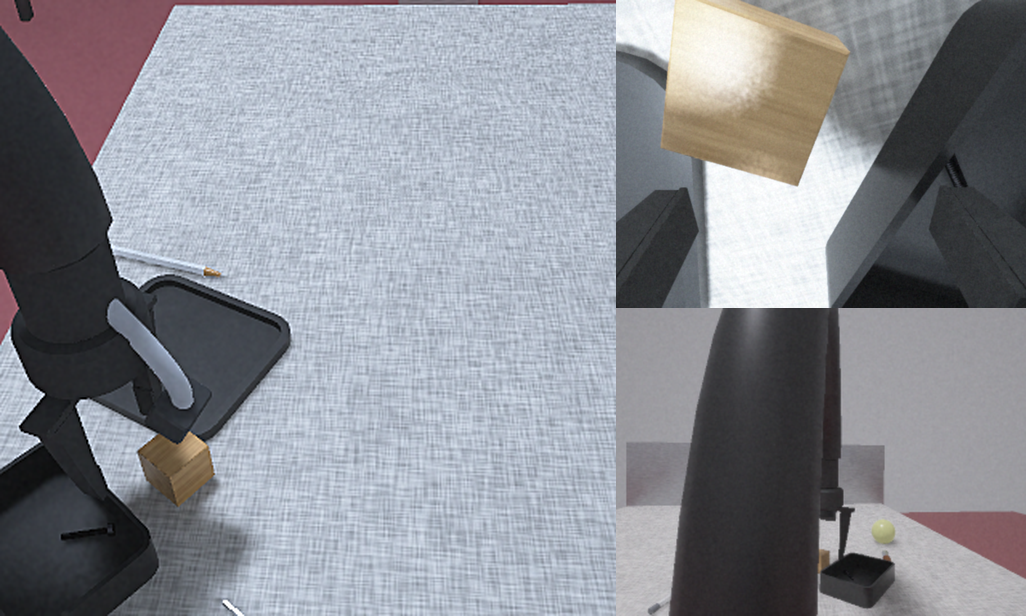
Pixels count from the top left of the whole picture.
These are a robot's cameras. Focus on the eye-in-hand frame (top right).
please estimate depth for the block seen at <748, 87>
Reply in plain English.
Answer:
Relative to the camera, the block seen at <748, 87> sits at a depth of 6.3 cm.
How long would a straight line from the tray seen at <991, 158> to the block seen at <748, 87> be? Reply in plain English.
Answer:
Straight-line distance, the tray seen at <991, 158> to the block seen at <748, 87>: 9.9 cm.
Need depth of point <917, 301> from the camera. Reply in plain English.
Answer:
From the viewpoint of this photo, point <917, 301> is 14.1 cm away.
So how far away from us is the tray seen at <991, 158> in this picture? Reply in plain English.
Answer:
Along the camera's viewing axis, the tray seen at <991, 158> is 11.3 cm out.
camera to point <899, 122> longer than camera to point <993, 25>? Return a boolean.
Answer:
true
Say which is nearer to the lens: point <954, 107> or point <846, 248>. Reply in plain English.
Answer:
Comparing how far point <954, 107> and point <846, 248> are from the camera, the nearer is point <954, 107>.
